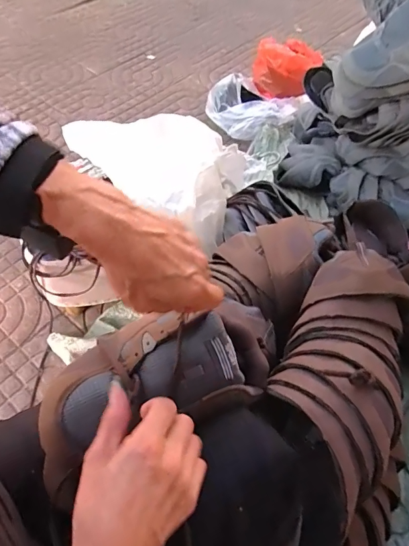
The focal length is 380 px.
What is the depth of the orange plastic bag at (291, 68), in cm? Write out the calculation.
Edges: (252, 64), (323, 64)
Physical size: about 26.8 cm
Apparent size = 323 - 252 = 71 px
Depth = focal length * physical size / apparent size = 380 * 26.8 / 71 = 143.4 cm
